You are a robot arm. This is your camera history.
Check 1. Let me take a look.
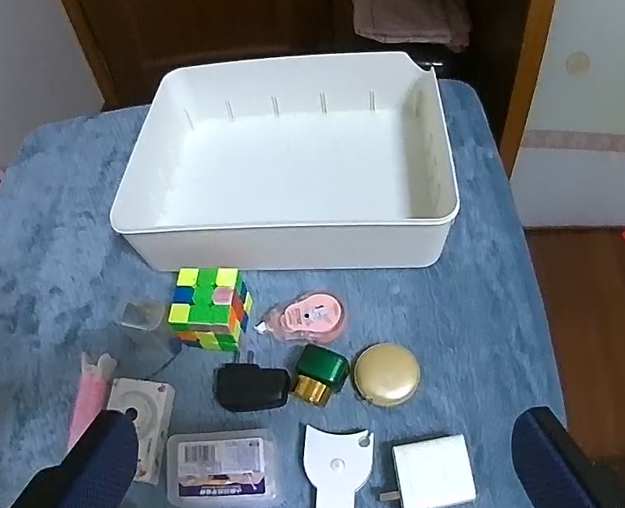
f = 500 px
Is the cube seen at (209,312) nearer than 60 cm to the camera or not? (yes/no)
Yes.
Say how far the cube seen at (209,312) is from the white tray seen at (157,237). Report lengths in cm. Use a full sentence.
The Euclidean distance from the cube seen at (209,312) to the white tray seen at (157,237) measures 8.7 cm.
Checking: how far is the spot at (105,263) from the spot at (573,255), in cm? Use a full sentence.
Taking depth into account, the spot at (105,263) and the spot at (573,255) are 116.1 cm apart.
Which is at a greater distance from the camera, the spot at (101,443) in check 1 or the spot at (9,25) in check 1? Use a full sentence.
Of the pair the spot at (101,443) in check 1 and the spot at (9,25) in check 1, the one farther out is the spot at (9,25) in check 1.
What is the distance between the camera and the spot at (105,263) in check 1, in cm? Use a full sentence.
Relative to the camera, the spot at (105,263) in check 1 sits at a depth of 51.1 cm.
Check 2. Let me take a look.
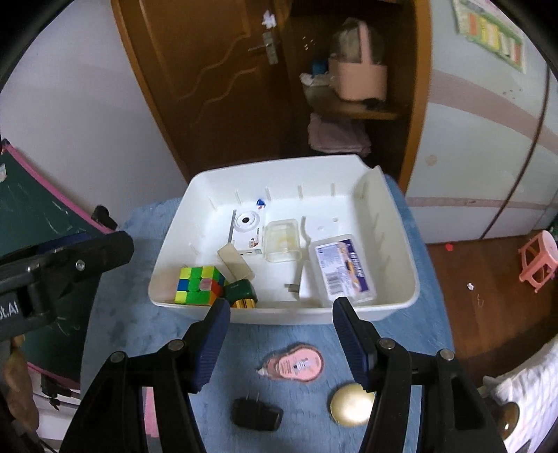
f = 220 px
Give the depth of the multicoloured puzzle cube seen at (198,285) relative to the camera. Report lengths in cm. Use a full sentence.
The z-distance from the camera to the multicoloured puzzle cube seen at (198,285) is 25.9 cm.
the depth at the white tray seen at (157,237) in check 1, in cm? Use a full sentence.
The picture puts the white tray seen at (157,237) in check 1 at a depth of 43.2 cm.
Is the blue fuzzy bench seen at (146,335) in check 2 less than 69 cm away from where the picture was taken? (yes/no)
Yes.
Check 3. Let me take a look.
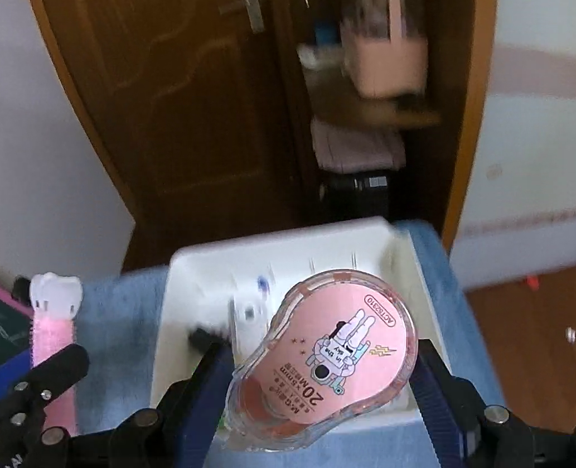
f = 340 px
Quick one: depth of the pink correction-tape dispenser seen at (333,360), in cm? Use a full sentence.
The pink correction-tape dispenser seen at (333,360) appears at a camera distance of 10.1 cm.
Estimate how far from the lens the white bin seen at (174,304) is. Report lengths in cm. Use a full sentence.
From where the picture was taken, the white bin seen at (174,304) is about 42.4 cm away.
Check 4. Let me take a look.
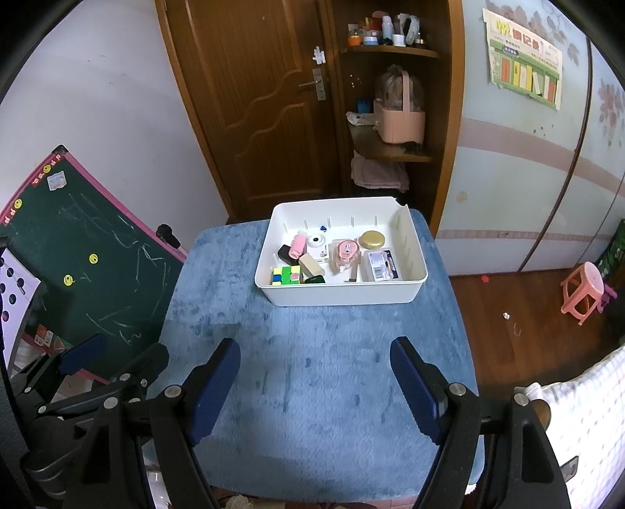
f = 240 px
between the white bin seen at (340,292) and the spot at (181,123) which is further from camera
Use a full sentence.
Checking the white bin seen at (340,292) against the spot at (181,123), the farther from the camera turns out to be the spot at (181,123).
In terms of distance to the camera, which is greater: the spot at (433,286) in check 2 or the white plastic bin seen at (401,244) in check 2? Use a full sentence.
Of the spot at (433,286) in check 2 and the white plastic bin seen at (401,244) in check 2, the more distant from the viewpoint is the spot at (433,286) in check 2.
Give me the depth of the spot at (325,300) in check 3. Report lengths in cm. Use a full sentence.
The camera sees the spot at (325,300) in check 3 at a depth of 10.6 cm.
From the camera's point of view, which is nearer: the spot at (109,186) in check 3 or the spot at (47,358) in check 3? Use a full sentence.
Depth-wise, of the spot at (109,186) in check 3 and the spot at (47,358) in check 3, the nearer is the spot at (47,358) in check 3.
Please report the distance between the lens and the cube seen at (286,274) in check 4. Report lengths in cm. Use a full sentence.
From the lens, the cube seen at (286,274) in check 4 is about 46.9 cm away.
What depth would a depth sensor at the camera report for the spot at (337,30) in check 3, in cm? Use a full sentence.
Relative to the camera, the spot at (337,30) in check 3 sits at a depth of 97.9 cm.
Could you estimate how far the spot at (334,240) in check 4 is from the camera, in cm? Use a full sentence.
The camera is separated from the spot at (334,240) in check 4 by 55.0 cm.
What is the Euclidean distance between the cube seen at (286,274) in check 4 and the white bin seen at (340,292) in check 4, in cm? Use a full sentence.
The Euclidean distance from the cube seen at (286,274) in check 4 to the white bin seen at (340,292) in check 4 measures 11.3 cm.
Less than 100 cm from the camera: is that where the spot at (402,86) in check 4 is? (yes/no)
Yes.
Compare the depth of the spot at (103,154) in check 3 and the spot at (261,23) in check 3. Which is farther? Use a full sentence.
Between the spot at (103,154) in check 3 and the spot at (261,23) in check 3, the greater distance from the camera belongs to the spot at (103,154) in check 3.
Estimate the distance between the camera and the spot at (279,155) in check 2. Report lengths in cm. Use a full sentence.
Looking through the camera, the spot at (279,155) in check 2 is about 129.1 cm away.
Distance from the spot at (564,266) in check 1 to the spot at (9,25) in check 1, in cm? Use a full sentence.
distance from the spot at (9,25) in check 1 to the spot at (564,266) in check 1 is roughly 164.1 cm
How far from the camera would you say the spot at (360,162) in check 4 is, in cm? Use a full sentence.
The spot at (360,162) in check 4 appears at a camera distance of 114.7 cm.
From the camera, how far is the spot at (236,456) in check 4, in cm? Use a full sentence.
The distance between the lens and the spot at (236,456) in check 4 is 31.3 cm.
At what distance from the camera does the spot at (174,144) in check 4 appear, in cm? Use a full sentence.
The spot at (174,144) in check 4 appears at a camera distance of 99.4 cm.
